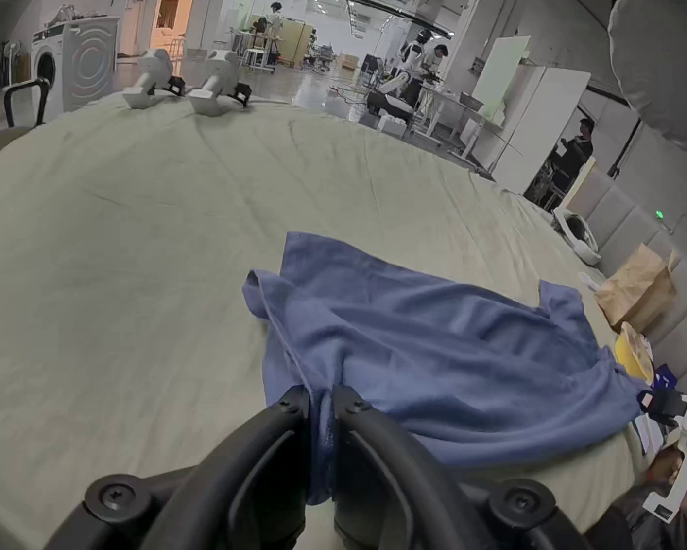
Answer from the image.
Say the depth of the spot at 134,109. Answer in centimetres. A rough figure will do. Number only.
51

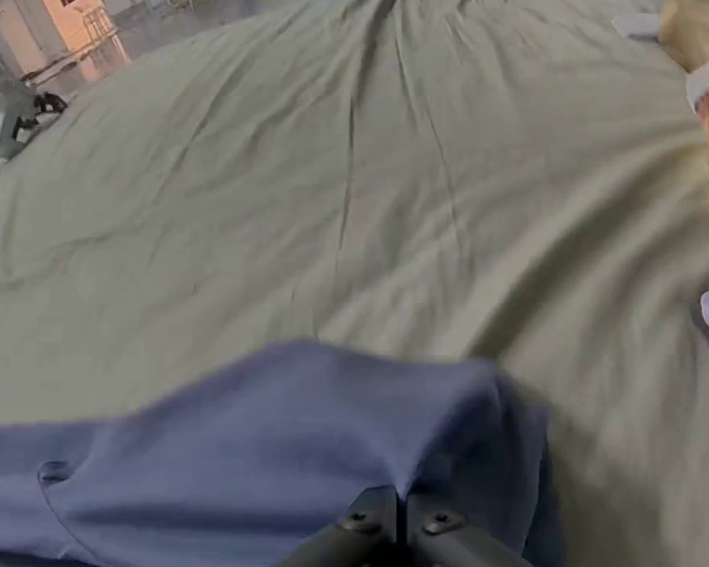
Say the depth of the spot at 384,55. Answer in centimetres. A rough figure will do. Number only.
55

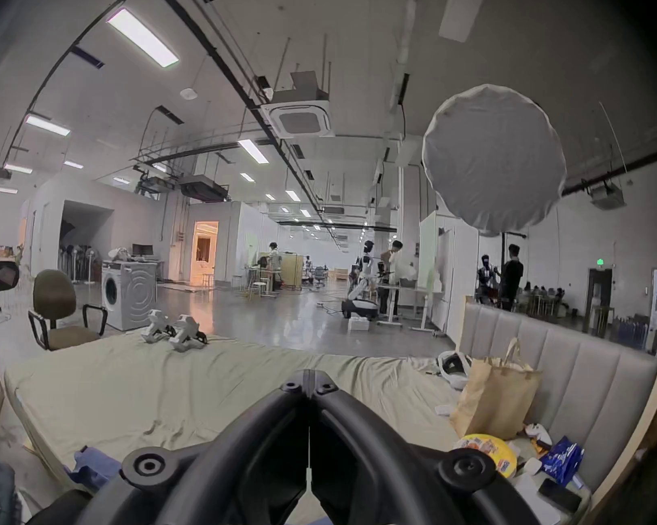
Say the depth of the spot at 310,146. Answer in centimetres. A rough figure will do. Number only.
752

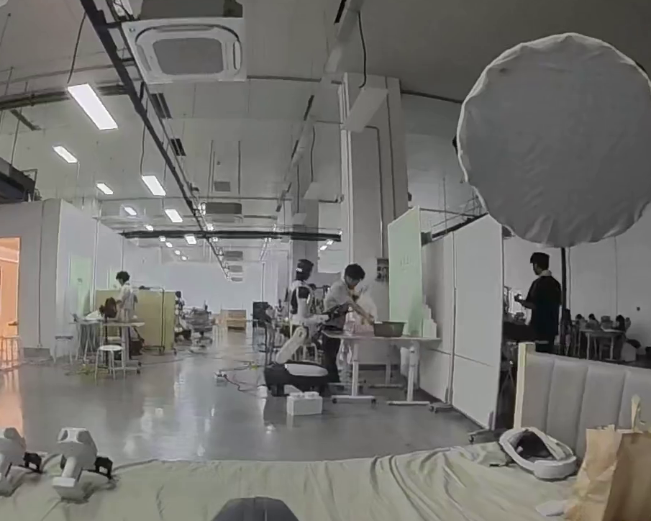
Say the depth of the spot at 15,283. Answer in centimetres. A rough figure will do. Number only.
617

